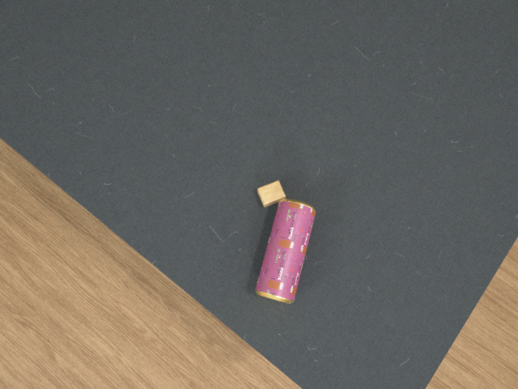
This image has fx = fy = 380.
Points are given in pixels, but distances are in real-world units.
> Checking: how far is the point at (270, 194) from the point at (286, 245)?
around 8.5 centimeters
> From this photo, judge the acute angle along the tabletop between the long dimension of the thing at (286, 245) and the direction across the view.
around 74°
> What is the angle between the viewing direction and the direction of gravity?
around 14°
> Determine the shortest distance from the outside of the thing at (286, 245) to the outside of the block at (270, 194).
around 0.6 centimeters
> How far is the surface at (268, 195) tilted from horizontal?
around 0°
